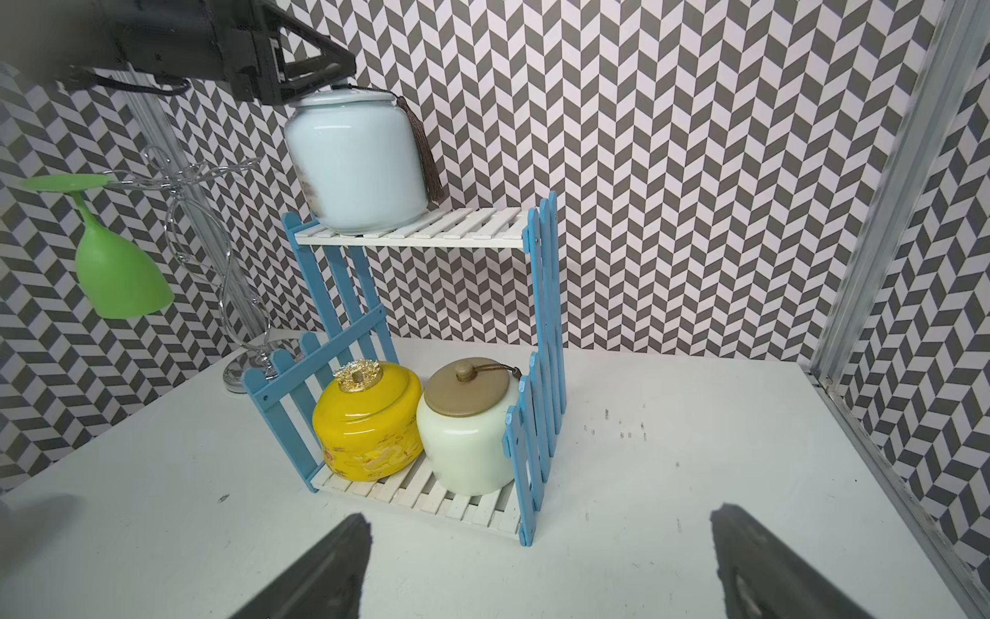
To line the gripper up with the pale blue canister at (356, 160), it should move 15.7 centimeters to the left and 7.1 centimeters up.
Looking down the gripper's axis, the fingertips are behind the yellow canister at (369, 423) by 23.6 centimeters.
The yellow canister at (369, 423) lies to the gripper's left.
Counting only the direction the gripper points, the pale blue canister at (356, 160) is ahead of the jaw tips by 28.8 centimeters.
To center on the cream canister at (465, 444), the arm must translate left.
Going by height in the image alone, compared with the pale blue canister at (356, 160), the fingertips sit lower.
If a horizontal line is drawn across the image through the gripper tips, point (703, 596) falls below it.
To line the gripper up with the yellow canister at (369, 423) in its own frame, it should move 17.2 centimeters to the left and 18.0 centimeters down.
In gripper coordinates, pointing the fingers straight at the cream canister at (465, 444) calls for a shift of 5.9 centimeters to the left and 17.9 centimeters down.
